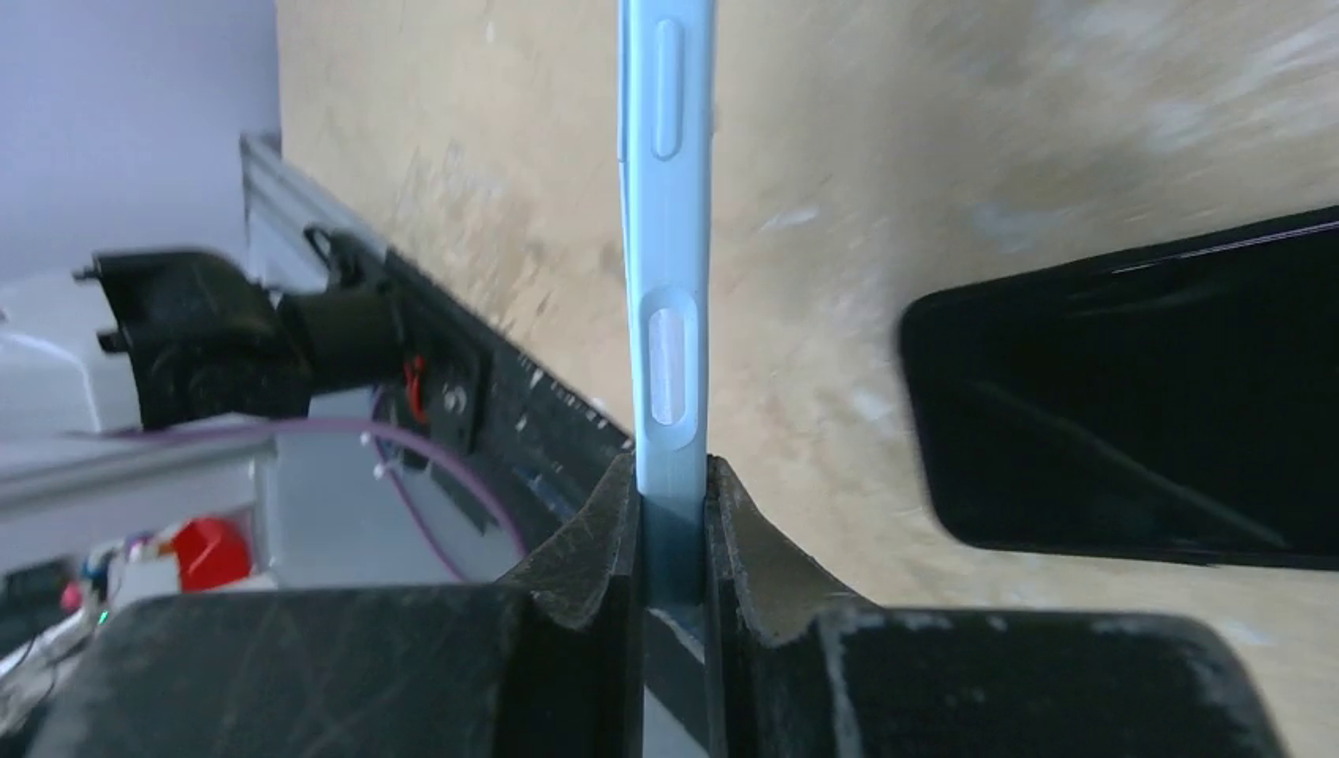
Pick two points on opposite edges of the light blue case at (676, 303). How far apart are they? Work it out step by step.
True size ≈ 1.2 cm
Edges: (629, 303), (706, 303)
Apparent size = 706 − 629 = 77 px
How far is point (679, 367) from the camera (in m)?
0.107
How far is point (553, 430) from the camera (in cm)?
35.1
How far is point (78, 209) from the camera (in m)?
0.530
